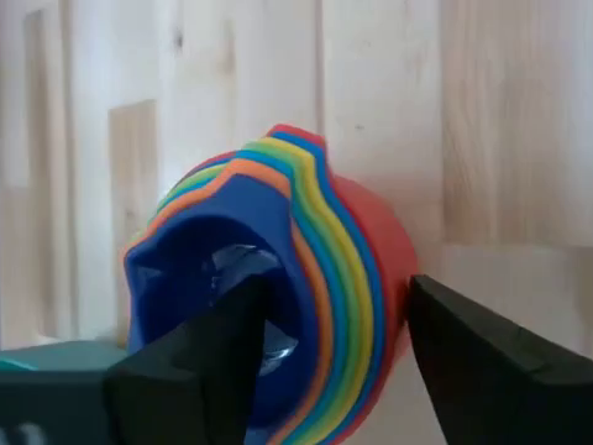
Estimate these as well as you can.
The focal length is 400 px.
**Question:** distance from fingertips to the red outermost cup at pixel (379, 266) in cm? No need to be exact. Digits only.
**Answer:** 2

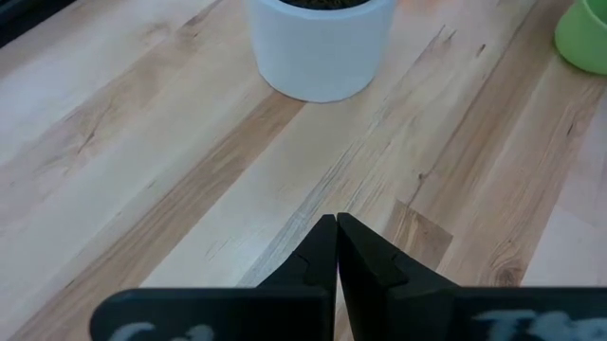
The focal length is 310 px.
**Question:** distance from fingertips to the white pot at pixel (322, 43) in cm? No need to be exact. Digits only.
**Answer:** 12

